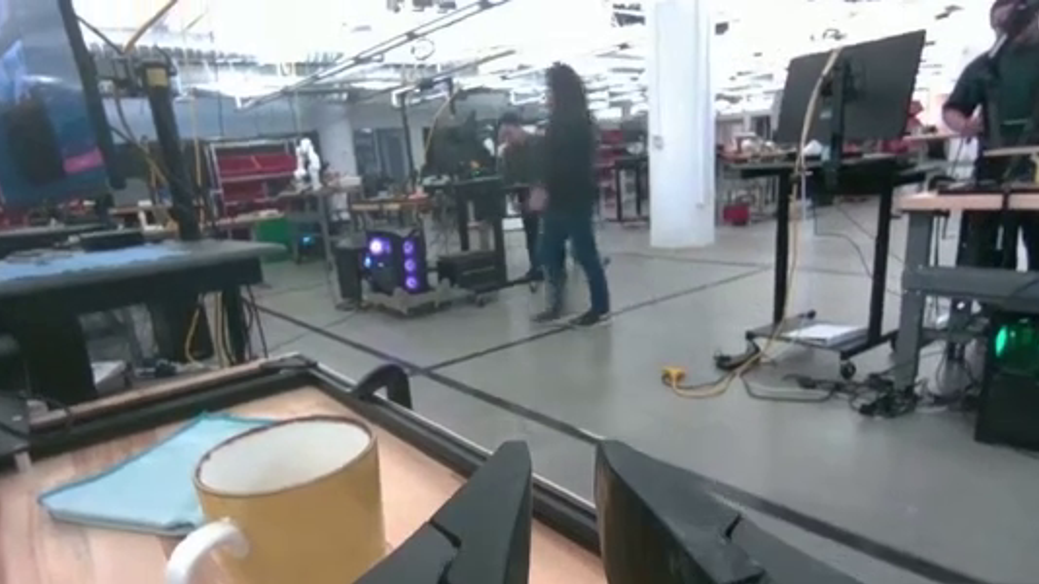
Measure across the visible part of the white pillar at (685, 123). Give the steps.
True span ≈ 49.1 cm
Edge pixels: (648, 123), (713, 123)
Span in the image = 713 − 648 = 65 px
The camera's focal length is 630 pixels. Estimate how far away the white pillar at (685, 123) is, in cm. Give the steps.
Distance = focal length × true span / span in the image = 630 × 49.1 / 65 = 475.9 cm
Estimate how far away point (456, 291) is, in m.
4.743
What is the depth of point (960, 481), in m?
1.984
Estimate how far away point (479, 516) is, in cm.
7.5
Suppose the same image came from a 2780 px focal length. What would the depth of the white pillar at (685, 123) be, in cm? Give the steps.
Distance = focal length × true span / span in the image = 2780 × 49.1 / 65 = 2100.0 cm
